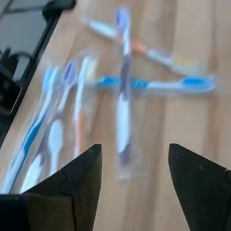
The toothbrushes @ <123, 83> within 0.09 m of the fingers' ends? no
